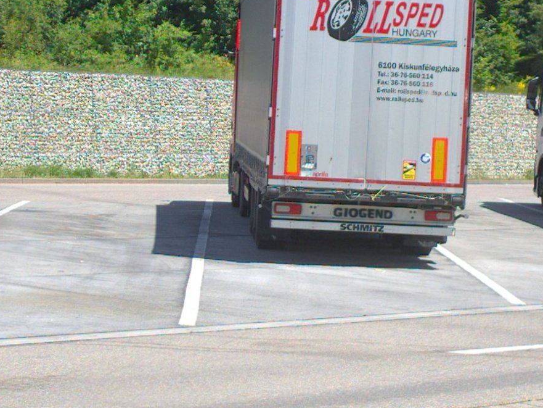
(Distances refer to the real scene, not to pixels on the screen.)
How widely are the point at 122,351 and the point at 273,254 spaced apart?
11.8 meters

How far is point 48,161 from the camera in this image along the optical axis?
168 feet

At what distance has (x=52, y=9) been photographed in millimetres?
54781

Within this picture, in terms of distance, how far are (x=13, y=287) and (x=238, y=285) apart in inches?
103

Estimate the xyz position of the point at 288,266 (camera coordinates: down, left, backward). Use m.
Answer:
(0.76, -0.21, -26.15)

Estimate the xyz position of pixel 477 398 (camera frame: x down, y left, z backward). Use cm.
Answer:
(120, -128, -1314)

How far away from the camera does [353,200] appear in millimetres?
29540

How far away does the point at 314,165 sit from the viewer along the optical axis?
26.7 metres

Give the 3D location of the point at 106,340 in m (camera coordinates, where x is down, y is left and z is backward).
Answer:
(1.13, 1.37, -17.57)

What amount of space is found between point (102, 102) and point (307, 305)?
32.1 metres

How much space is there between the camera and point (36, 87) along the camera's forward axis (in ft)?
169

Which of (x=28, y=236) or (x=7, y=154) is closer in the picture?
(x=28, y=236)

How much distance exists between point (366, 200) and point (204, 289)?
25.8 feet

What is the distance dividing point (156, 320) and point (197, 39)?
38814mm

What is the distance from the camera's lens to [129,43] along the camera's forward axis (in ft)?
186

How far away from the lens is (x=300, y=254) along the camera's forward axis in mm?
28325

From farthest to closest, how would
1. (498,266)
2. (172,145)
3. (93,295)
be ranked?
(172,145) → (498,266) → (93,295)

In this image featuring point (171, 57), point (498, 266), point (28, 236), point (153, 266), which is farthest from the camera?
point (171, 57)

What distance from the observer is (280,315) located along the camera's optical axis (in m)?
20.3

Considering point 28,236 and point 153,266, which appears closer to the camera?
point 153,266

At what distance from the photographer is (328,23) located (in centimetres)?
2655

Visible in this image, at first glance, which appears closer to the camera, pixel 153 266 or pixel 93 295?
pixel 93 295

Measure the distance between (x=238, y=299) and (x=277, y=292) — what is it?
1.01m
